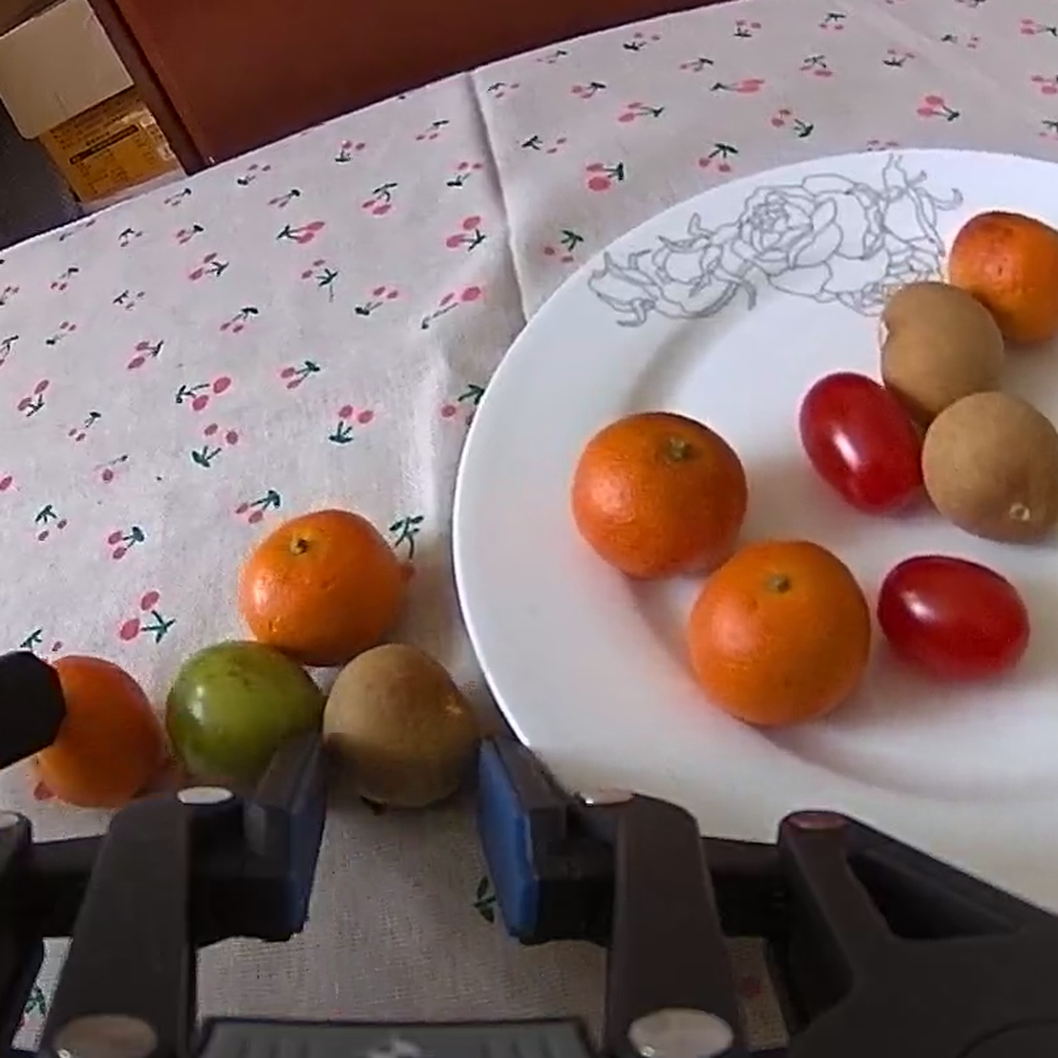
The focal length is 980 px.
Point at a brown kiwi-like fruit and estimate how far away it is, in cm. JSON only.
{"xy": [401, 726], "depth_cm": 14.7}
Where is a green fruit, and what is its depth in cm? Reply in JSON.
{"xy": [240, 708], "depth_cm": 16.5}
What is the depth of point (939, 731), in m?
0.138
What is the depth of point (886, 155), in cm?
22.0
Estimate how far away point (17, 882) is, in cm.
8.3
